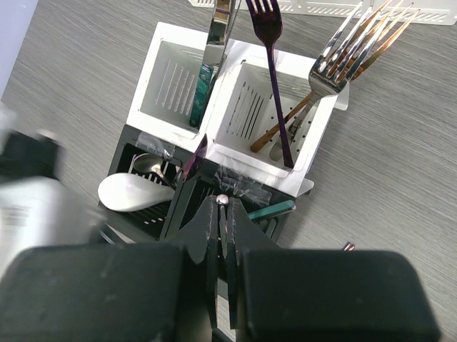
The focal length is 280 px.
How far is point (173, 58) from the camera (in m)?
0.287
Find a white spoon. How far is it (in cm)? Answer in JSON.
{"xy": [124, 192], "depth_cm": 28.5}
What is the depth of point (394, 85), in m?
0.308
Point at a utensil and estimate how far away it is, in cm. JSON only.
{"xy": [265, 13], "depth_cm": 21.3}
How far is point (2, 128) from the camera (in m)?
0.075
